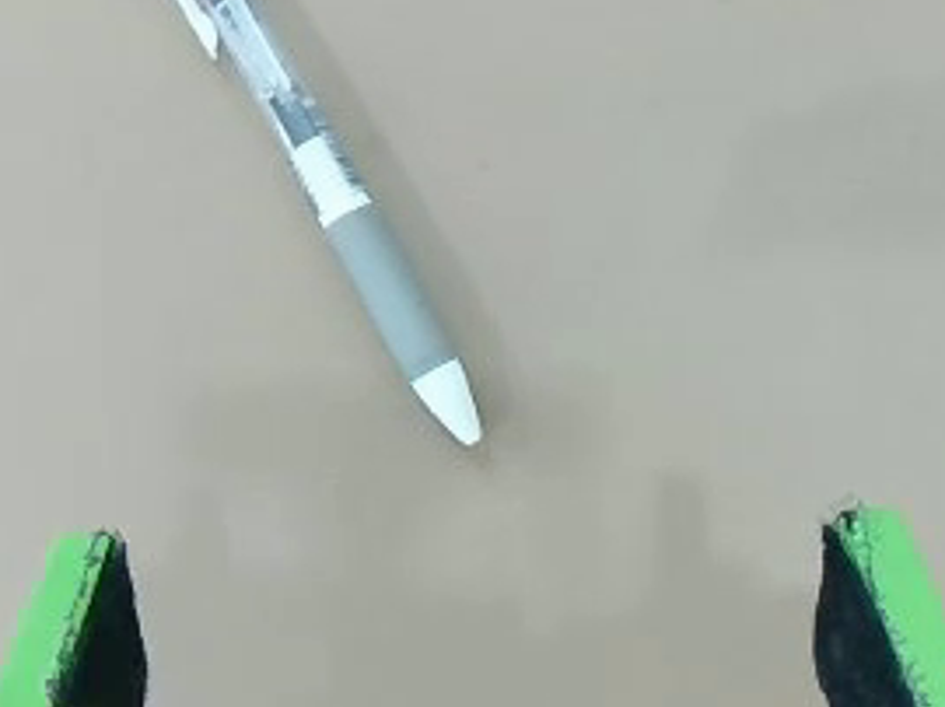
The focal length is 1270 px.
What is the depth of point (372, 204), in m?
0.248
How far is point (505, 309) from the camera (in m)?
0.248
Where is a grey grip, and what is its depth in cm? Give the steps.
Location: (372, 257)
Endpoints: (348, 214), (433, 367)
Size in the image = sqrt((433 - 348)^2 + (367 - 214)^2) = 175 px
Real size: about 3.4 cm
Depth = focal length * real size / size in the image = 1270 * 3.4 / 175 = 24.7 cm
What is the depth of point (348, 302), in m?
0.252
